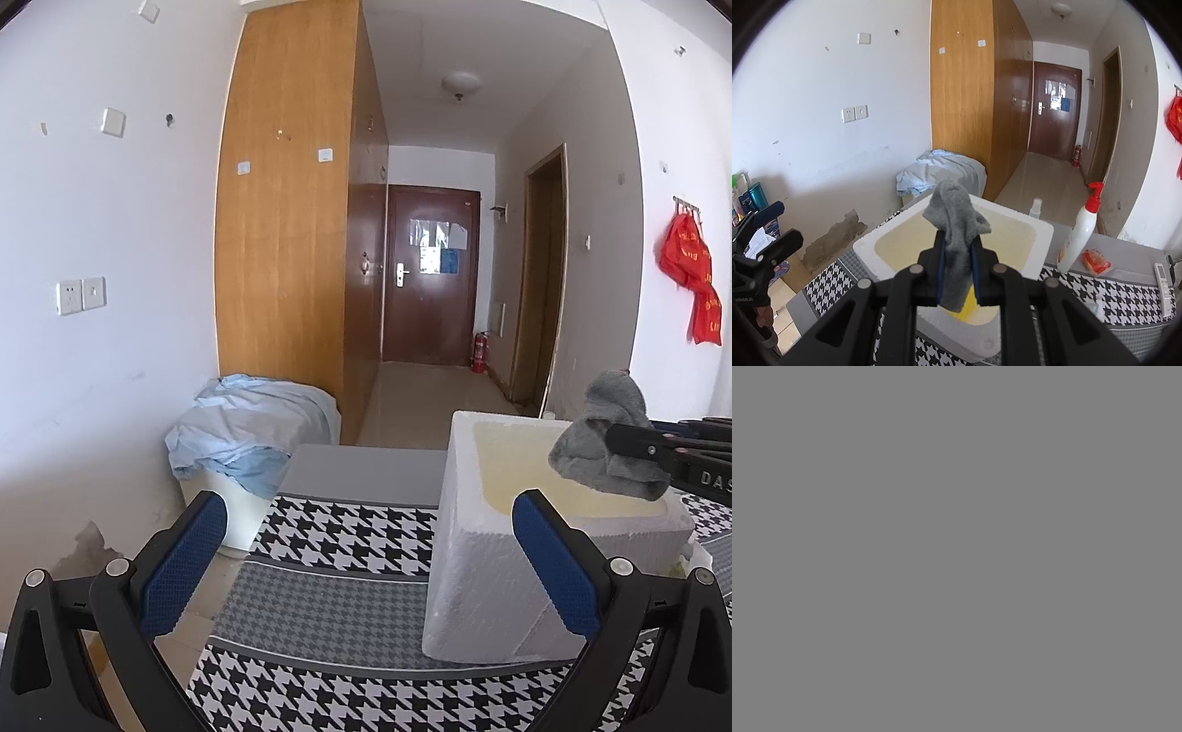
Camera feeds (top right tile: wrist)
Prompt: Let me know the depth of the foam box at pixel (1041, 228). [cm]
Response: 19.2 cm

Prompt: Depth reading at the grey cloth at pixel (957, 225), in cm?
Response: 10.3 cm

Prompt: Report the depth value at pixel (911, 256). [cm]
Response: 22.7 cm

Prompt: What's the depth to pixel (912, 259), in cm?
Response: 22.9 cm

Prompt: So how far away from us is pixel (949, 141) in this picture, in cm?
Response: 150.8 cm

